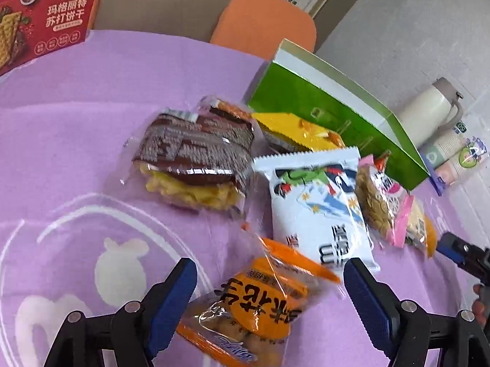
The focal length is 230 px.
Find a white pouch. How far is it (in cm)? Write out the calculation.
Location: (321, 207)
Opposite edges: (272, 222), (360, 207)
Span in pixels = sqrt((360 - 272)**2 + (222 - 207)**2) = 89 px
Physical span ~ 5.9 cm
Distance from the camera = focal length * physical span / span in pixels = 230 * 5.9 / 89 = 15.2 cm
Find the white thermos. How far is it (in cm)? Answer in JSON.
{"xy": [431, 111], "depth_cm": 50.3}
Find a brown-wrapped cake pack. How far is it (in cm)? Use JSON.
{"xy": [196, 155], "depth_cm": 12.8}
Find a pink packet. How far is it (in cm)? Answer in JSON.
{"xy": [383, 199], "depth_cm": 17.2}
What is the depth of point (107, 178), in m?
0.123
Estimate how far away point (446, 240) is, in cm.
24.8
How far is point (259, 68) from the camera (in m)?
0.357
